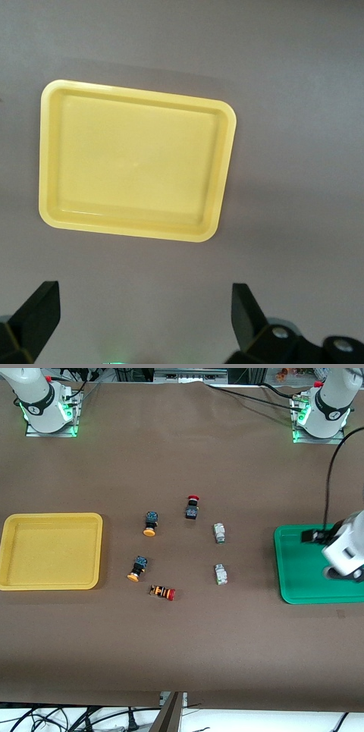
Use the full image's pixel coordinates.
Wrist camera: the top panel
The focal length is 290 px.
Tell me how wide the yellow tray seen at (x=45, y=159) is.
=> 33.5cm
